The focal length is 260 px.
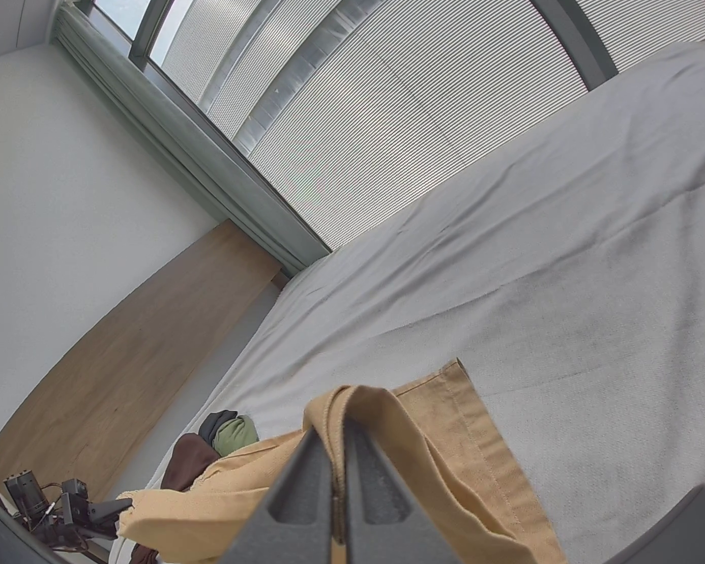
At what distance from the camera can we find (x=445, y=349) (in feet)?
1.029

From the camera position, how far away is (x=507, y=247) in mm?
373

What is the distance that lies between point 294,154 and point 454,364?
113.4cm

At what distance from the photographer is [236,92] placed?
3.274ft

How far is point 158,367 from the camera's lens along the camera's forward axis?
772mm

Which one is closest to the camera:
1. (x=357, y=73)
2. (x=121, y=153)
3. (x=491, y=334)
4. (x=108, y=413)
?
(x=491, y=334)

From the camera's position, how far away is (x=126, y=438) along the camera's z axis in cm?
59.1

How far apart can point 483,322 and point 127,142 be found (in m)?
1.760

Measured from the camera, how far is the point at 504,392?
0.218 meters

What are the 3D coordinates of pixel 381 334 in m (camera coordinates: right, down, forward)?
(0.049, 0.088, 0.436)

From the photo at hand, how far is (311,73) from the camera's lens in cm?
88.7

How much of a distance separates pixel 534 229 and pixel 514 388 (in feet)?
0.847

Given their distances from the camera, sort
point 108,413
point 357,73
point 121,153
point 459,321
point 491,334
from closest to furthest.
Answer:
point 491,334, point 459,321, point 108,413, point 357,73, point 121,153

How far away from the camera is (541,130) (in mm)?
601

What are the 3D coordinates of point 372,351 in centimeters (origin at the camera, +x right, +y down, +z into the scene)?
(3.3, 11.1, 41.8)

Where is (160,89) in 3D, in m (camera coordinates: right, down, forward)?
(-0.978, -1.005, 0.961)

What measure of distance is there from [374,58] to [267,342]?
1.098 m

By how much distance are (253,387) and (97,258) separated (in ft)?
2.834

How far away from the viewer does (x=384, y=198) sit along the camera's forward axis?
1.111 m

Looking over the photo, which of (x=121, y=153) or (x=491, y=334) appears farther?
(x=121, y=153)

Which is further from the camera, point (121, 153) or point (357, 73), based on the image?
point (121, 153)

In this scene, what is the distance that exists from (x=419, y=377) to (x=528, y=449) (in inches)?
6.17

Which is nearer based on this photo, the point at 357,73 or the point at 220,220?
the point at 357,73
